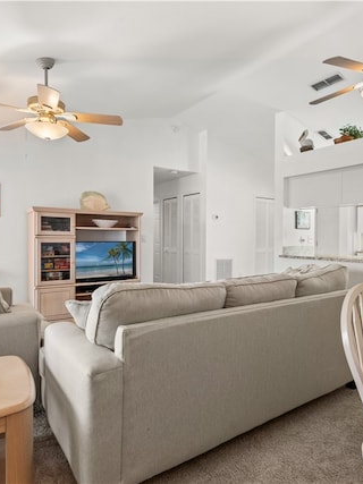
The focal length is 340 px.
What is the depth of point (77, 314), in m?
1.749
